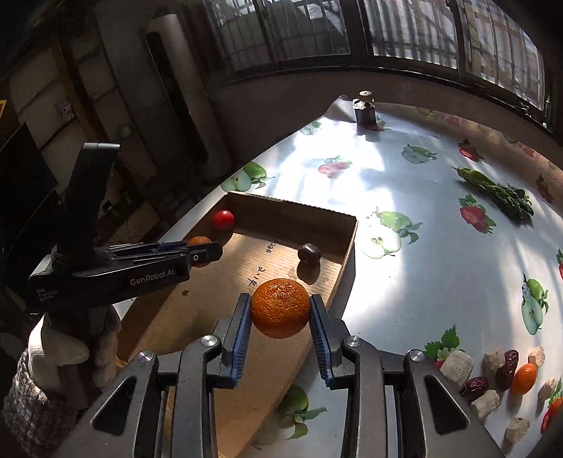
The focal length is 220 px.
How much deeper does the point at [148, 223] sit in the image than the point at [281, 429]?
[A] 54 in [B] 28 in [C] 14 in
Answer: A
How much deeper does the point at [174, 113] sit in the image than the point at [388, 320]?
[A] 50 in [B] 25 in [C] 13 in
Answer: A
How much deeper does the point at [142, 155] sit in the image than the point at [306, 277]?
[A] 28 in [B] 49 in
Answer: B
Depth estimate for the point at [339, 197], please.
[A] 13 in [B] 24 in
Answer: A
